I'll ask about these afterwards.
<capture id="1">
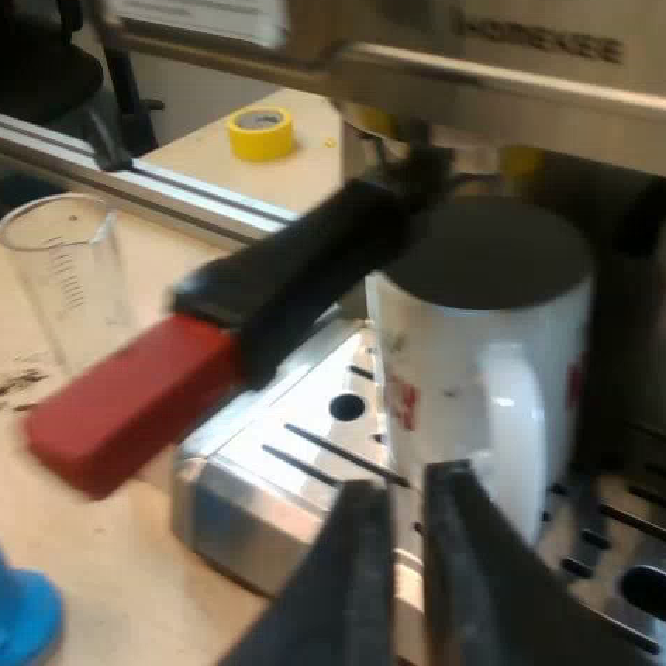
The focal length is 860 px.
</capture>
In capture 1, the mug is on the right.
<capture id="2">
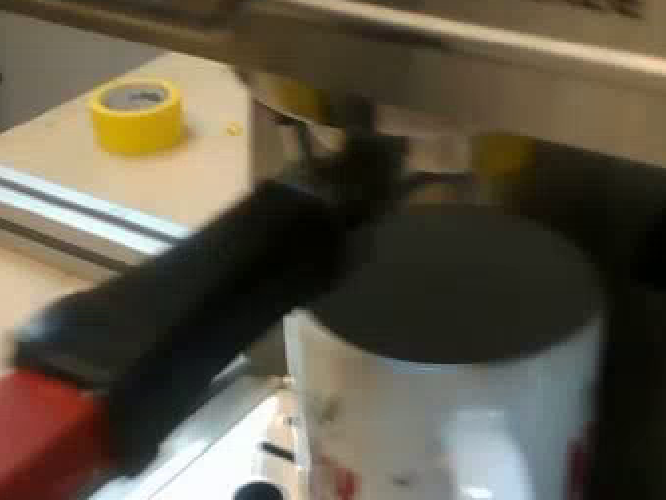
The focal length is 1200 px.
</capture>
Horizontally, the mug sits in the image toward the right.
